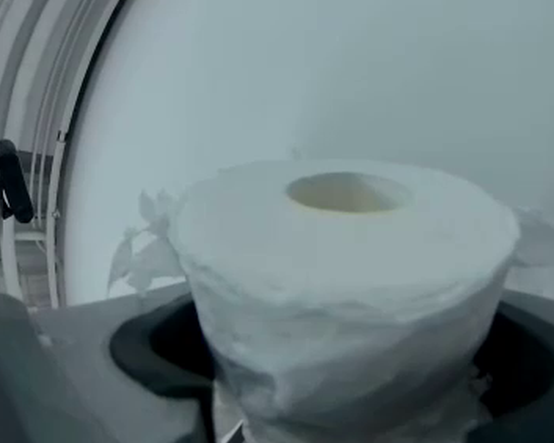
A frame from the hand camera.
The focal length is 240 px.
How far from the point at (492, 0) is the point at (393, 80)? (Unit: mm)
189

I need to know which is nearer the camera, the point at (471, 82) or the point at (407, 44).
point at (471, 82)

how far away is the point at (393, 80) from the camera in this shot
(Unit: mm)
233

